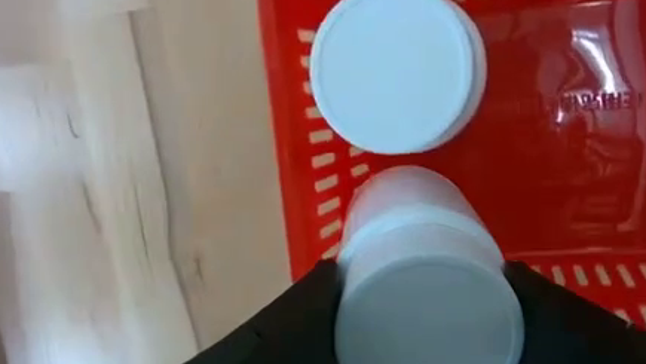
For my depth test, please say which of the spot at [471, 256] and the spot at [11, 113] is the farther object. The spot at [11, 113].
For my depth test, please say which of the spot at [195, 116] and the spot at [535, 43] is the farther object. The spot at [195, 116].
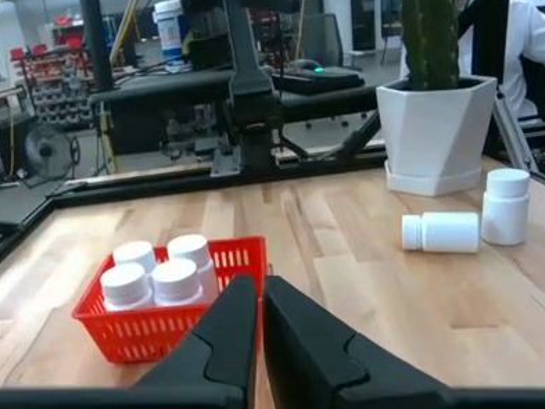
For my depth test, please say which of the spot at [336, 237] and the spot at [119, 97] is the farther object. The spot at [119, 97].
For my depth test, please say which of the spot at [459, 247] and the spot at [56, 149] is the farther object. The spot at [56, 149].
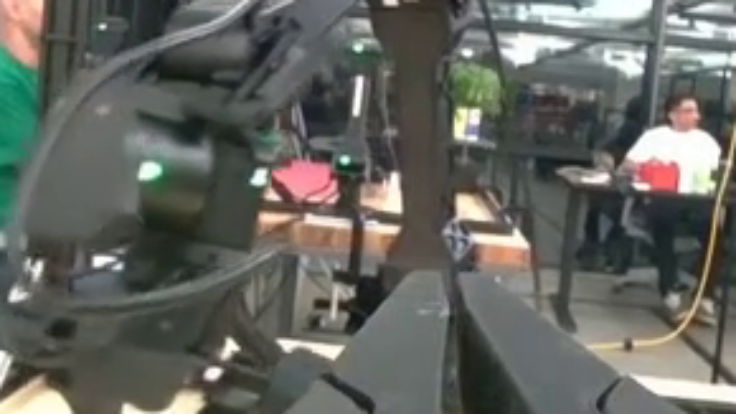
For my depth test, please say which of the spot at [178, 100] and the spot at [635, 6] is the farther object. The spot at [635, 6].
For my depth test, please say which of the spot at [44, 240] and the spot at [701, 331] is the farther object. The spot at [701, 331].
